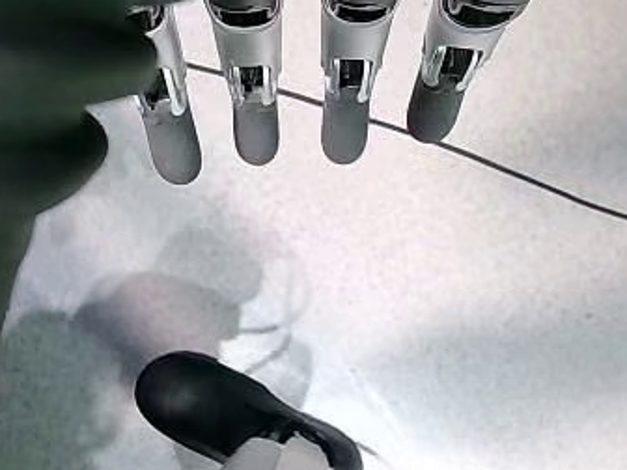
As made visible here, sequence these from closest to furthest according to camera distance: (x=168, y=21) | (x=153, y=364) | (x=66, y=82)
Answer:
(x=66, y=82), (x=168, y=21), (x=153, y=364)

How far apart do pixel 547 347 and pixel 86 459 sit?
1.333 ft

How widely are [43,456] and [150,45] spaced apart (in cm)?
48.4

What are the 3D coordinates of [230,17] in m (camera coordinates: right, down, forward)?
(-0.019, -0.047, 0.131)

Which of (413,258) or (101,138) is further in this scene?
(413,258)

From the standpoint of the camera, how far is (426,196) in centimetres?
54.5

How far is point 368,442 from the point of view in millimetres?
494

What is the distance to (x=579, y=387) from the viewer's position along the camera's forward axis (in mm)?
520

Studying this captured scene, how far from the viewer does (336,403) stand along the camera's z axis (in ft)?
1.641

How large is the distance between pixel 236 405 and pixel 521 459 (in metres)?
0.254

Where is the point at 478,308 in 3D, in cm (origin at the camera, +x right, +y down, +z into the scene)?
(14.5, 6.5, 52.6)

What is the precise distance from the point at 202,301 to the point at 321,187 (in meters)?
0.149

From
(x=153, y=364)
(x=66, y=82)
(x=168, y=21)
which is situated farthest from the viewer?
(x=153, y=364)

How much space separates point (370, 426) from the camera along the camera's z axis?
49.7 centimetres

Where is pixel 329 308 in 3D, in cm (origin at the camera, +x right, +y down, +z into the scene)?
(1.2, 6.5, 51.8)

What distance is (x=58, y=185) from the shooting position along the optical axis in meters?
0.061

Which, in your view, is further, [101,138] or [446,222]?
[446,222]

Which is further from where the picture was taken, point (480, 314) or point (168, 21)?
point (480, 314)

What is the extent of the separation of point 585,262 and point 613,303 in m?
0.044

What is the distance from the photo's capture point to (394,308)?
20.56 inches

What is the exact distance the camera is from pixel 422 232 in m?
0.538

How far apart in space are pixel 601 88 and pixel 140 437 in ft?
1.711

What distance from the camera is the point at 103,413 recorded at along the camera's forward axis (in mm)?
468
